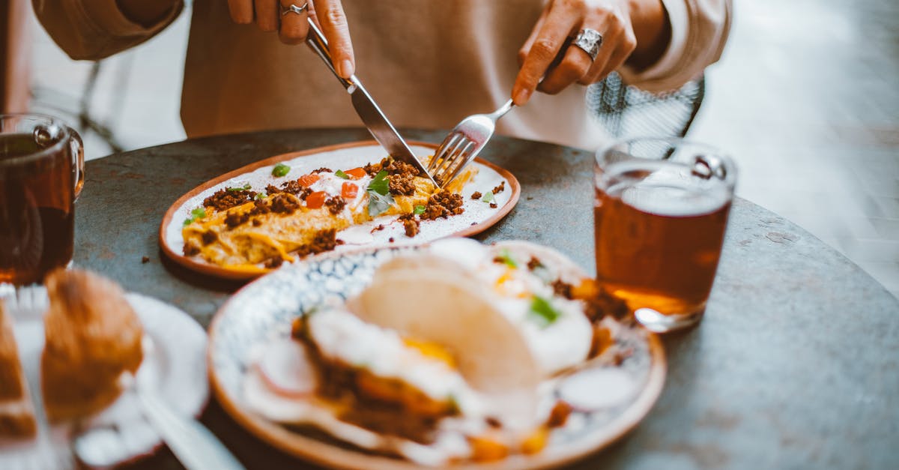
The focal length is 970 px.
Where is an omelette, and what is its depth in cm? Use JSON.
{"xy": [311, 214], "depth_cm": 69.9}
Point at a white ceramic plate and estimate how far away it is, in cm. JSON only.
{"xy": [359, 233], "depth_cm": 70.4}
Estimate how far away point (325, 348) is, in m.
0.49
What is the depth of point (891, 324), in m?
0.57
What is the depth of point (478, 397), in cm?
49.0
